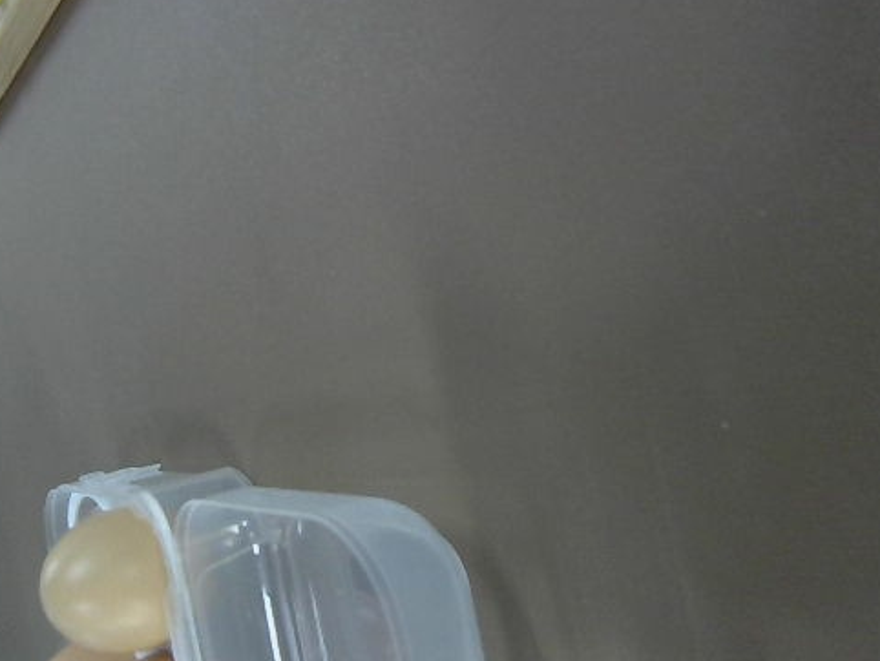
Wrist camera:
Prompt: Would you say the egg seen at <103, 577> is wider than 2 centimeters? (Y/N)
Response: Y

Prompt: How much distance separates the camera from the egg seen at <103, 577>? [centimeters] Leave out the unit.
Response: 24.1

